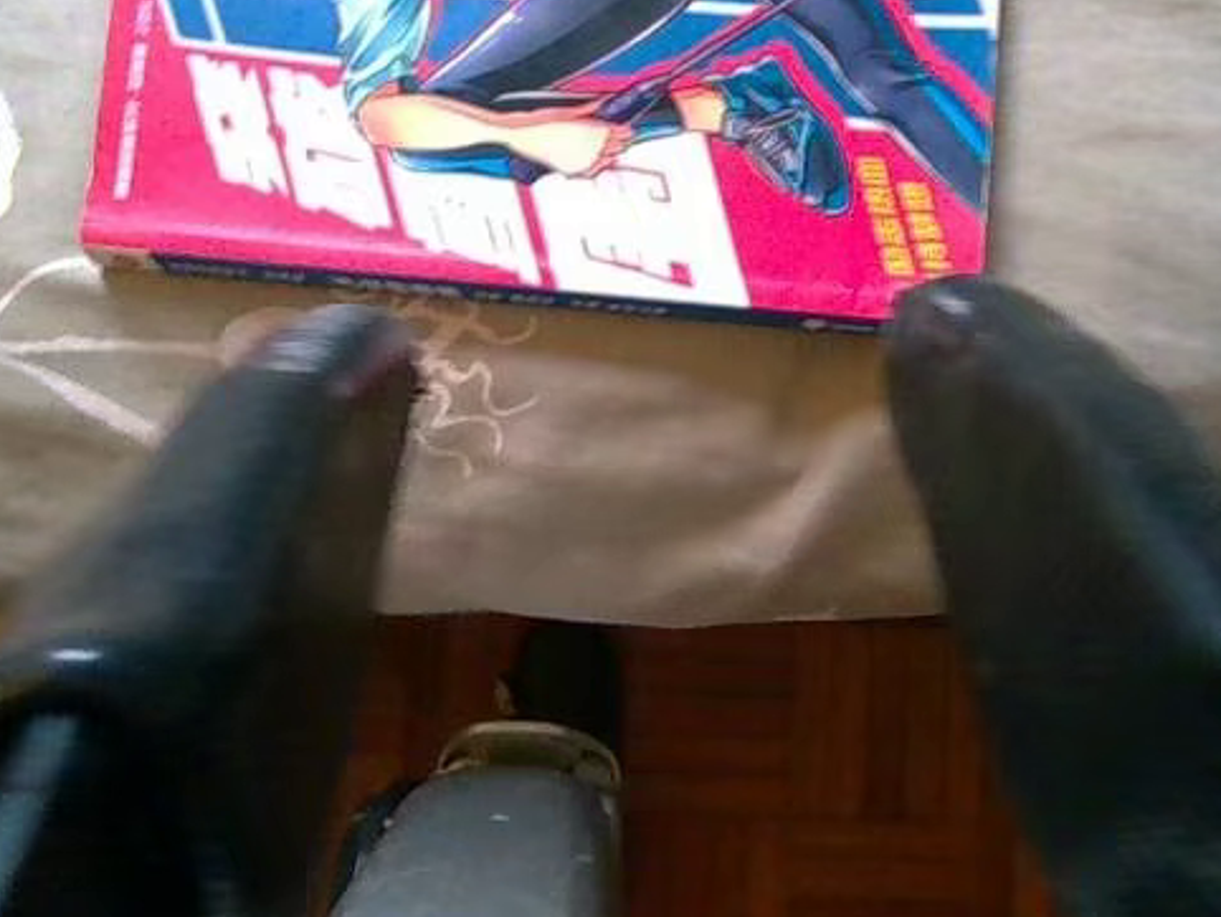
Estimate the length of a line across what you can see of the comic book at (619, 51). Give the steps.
Actual size ≈ 21.0 cm
Opposite edges: (111, 16), (990, 78)
Apparent size = √((990 − 111)² + (78 − 16)²) = 881 px
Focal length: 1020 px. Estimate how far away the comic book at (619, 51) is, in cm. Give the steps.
Depth = focal length × actual size / apparent size = 1020 × 21.0 / 881 = 24.3 cm
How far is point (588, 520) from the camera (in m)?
0.260
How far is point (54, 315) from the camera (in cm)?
25.0
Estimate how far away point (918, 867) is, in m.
0.856
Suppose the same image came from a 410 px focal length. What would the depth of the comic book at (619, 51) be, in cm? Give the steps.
Depth = focal length × actual size / apparent size = 410 × 21.0 / 881 = 9.8 cm
